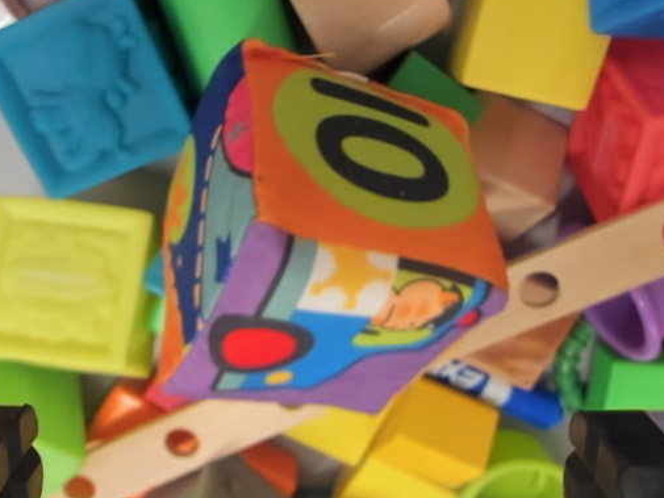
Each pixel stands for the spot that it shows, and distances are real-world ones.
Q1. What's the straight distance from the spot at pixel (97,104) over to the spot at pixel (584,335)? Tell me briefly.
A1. Close to 0.216 m.

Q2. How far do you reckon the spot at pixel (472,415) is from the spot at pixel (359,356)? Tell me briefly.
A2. roughly 0.116 m

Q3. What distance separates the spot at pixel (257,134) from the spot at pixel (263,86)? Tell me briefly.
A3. Approximately 0.021 m.

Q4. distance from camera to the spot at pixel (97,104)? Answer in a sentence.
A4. I'd say 0.218 m.

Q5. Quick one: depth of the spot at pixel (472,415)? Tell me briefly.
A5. About 0.281 m from the camera.

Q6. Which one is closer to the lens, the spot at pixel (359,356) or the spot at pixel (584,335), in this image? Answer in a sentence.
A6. The closer one is the spot at pixel (359,356).

